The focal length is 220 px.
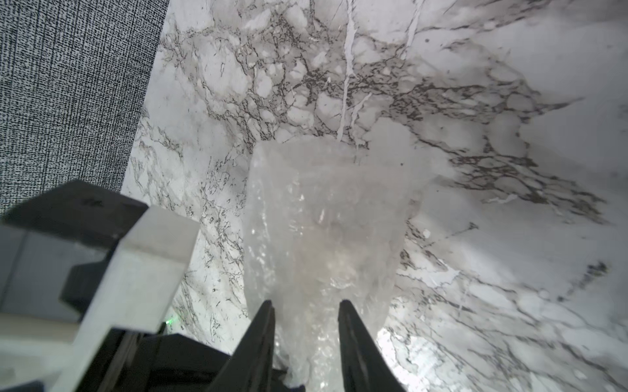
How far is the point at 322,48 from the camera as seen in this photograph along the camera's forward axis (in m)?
0.201

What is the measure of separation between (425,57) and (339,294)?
16.2cm

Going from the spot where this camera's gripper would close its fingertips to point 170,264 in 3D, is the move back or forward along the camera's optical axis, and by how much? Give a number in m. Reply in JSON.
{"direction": "back", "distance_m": 0.026}

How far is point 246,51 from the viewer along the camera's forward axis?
0.850ft

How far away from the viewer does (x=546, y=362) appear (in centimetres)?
11.5

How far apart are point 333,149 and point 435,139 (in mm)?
76

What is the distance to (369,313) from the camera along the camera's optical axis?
15.6 cm

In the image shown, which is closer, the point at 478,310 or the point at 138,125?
the point at 478,310

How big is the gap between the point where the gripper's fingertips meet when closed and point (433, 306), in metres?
0.099

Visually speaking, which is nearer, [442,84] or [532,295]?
[532,295]

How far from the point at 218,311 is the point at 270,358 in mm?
215

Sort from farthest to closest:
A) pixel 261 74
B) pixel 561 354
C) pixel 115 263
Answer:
pixel 261 74 → pixel 561 354 → pixel 115 263

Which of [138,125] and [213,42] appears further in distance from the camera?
[138,125]

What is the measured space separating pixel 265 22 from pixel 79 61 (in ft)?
1.170

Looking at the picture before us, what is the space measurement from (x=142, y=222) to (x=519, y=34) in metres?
0.210

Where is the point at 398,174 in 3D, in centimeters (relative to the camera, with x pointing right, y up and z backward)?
(6.8, 1.1, -16.0)

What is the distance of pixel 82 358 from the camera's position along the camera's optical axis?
64mm

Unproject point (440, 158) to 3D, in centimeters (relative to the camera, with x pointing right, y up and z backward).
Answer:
(9.0, 2.0, -14.6)

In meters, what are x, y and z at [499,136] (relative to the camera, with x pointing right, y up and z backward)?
(0.115, 0.030, -0.130)

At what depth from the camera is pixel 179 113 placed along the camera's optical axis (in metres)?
0.341

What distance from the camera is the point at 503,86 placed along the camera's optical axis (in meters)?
0.130

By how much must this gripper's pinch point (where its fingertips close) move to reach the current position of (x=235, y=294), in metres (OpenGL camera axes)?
(-0.082, -0.060, -0.155)

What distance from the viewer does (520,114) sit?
4.94 inches

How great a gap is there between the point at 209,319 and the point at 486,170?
1.036 feet

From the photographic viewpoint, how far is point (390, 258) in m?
0.153

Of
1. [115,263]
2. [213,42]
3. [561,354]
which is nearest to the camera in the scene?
[115,263]

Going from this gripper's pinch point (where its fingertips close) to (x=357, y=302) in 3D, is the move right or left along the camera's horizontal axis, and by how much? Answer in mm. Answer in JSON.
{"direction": "right", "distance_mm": 35}
